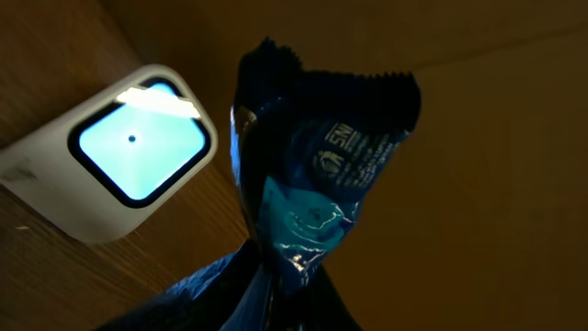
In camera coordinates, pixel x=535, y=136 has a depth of 23.8 cm.
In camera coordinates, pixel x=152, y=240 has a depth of 28.9 cm.
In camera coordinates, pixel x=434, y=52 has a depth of 22.5 cm.
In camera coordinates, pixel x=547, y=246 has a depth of 29.6 cm.
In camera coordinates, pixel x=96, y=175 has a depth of 20.3 cm.
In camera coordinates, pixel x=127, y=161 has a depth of 21.4 cm.
